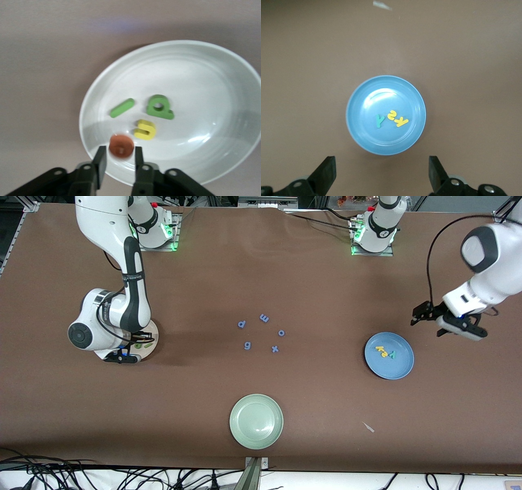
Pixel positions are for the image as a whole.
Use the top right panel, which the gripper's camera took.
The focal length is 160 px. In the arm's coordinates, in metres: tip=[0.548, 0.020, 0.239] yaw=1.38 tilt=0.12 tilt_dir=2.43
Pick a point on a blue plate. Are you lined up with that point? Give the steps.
Blue plate: pixel (363, 122)
Going straight down, the gripper lands at: (383, 125)
Offset right in the image ≈ -0.052 m
Offset up in the image ≈ 0.010 m
Image right, in the arm's axes = (cos(yaw), sin(yaw)) = (cos(1.38), sin(1.38)) = (0.190, 0.982)
Image up, in the arm's axes = (-sin(yaw), cos(yaw)) = (-0.982, 0.190)
Move = offset right × image right + offset up × image up = -0.052 × (0.190, 0.982) + 0.010 × (-0.982, 0.190) = (-0.020, -0.049) m
New position = tip + move = (0.548, 0.020) + (-0.020, -0.049) = (0.528, -0.029) m
Distance to move = √((-0.020)² + (-0.049)²) = 0.053 m
Lined up (within 0.02 m)? 0.053 ≥ 0.02, so no
